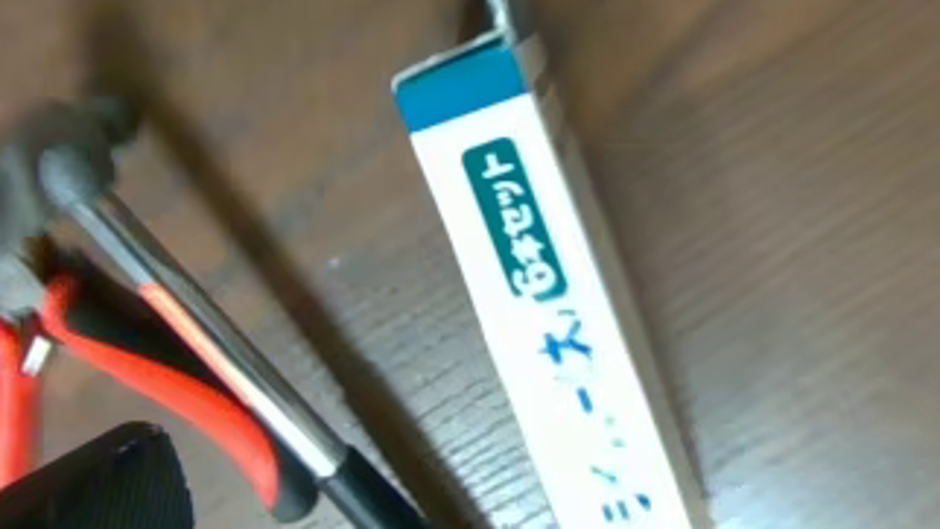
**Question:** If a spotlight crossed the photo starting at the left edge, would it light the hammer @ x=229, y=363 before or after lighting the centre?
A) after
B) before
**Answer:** B

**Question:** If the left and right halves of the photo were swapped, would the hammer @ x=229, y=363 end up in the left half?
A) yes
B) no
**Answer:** B

